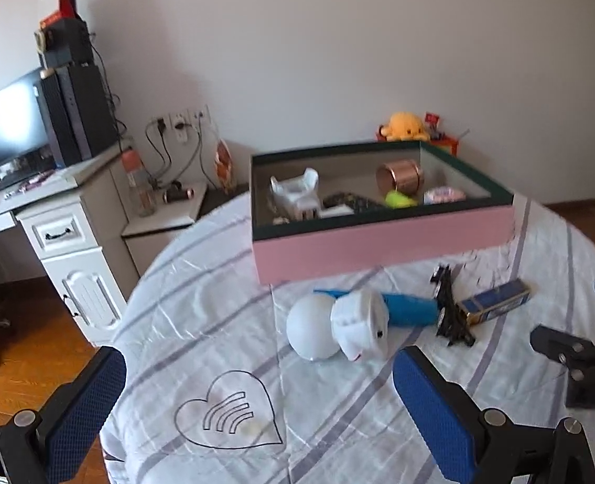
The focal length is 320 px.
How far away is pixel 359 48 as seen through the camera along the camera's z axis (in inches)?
47.61

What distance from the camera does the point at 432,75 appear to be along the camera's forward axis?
51.05 inches

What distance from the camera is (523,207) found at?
0.38 metres

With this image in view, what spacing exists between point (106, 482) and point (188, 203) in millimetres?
1058

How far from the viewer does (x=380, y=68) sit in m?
1.26

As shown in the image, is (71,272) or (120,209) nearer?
(71,272)

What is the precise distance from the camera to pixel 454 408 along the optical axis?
7.1 centimetres

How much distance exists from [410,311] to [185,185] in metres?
1.32

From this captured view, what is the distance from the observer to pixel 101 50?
1.03 m

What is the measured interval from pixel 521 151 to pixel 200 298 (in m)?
2.01

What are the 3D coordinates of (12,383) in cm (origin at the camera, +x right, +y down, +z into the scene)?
(-125.7, 63.6, 91.2)

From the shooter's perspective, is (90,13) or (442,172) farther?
(90,13)

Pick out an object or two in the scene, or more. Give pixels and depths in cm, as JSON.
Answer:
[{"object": "white-and-blue toy", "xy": [347, 319], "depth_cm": 18.9}]

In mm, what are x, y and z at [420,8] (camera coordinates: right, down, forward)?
(609, -1073, 1126)

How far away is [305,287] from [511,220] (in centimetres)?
24.0

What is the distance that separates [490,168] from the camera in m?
1.57

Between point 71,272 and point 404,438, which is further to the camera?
point 71,272

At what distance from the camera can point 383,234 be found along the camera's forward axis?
0.29m
